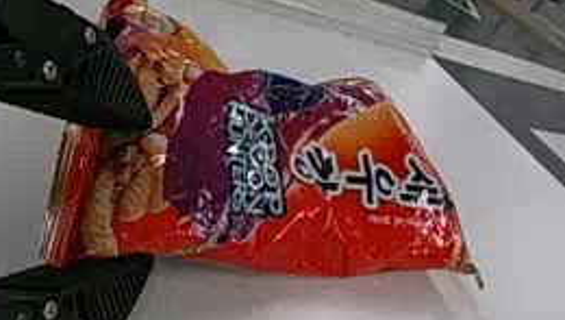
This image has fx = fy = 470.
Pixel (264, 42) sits 46.0 centimeters from the camera.
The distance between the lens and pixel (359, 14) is 56.5 centimeters.
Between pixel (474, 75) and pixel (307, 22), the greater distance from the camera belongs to pixel (474, 75).
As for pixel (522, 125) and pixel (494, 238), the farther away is pixel (522, 125).
